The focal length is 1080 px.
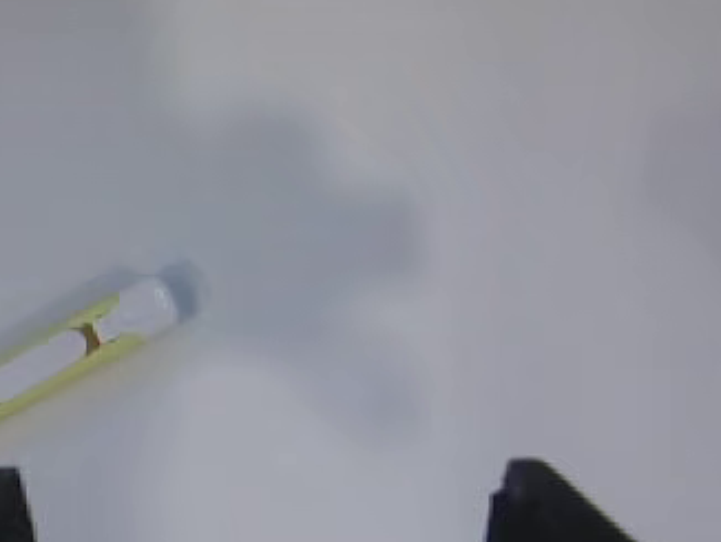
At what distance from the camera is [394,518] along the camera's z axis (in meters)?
0.286

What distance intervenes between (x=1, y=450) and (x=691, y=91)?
208 mm

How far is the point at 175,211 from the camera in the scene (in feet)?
0.947

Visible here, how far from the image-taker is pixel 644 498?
0.292m

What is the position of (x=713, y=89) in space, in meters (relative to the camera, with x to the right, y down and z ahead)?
(0.095, -0.049, 0.306)

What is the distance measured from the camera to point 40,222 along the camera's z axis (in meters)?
0.285

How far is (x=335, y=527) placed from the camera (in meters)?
0.284

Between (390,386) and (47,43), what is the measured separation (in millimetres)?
131

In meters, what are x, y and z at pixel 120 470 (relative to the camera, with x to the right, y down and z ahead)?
(-0.063, 0.052, 0.280)

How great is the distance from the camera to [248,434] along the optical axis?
28.4cm

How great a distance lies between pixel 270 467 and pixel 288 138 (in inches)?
3.48

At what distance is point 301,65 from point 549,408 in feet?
0.372

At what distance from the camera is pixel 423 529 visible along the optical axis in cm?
28.6

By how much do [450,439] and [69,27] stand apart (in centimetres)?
15.1

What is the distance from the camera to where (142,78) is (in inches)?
11.48

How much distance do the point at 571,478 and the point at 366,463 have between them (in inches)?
2.12

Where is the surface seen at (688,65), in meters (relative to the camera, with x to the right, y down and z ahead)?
(0.089, -0.056, 0.306)

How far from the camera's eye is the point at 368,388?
0.289 meters
